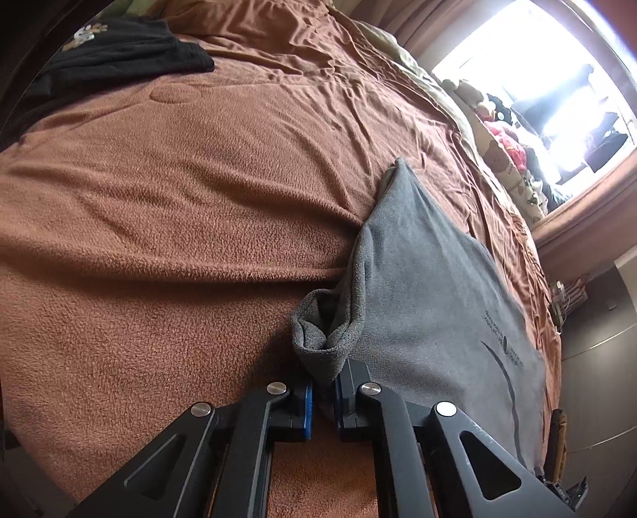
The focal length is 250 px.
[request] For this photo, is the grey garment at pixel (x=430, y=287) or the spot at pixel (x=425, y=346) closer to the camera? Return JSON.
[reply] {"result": "spot at pixel (x=425, y=346)"}
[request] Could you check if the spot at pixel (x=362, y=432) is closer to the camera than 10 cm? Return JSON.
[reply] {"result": true}
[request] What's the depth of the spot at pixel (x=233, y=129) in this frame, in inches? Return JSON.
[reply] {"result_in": 7.0}
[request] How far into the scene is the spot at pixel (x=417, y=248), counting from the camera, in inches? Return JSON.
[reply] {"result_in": 8.6}
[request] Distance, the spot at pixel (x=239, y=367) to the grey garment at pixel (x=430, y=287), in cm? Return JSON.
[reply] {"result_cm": 17.4}
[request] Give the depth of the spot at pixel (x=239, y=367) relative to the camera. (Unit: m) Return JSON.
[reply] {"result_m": 0.108}
